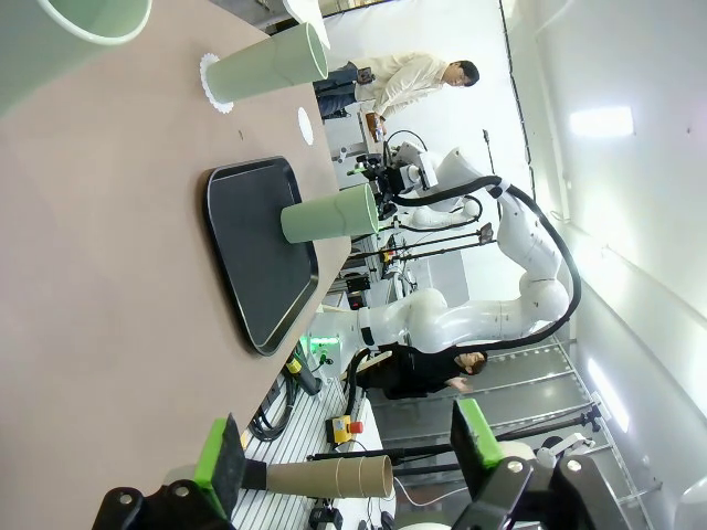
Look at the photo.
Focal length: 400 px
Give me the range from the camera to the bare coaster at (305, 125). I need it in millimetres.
Approximately 928 mm
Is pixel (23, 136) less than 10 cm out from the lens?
No
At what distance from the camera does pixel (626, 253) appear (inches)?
Approximately 104.7 in
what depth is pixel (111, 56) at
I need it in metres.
Approximately 0.306 m
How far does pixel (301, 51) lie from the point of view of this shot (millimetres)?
Approximately 458 mm
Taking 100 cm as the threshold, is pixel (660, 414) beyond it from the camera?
Yes
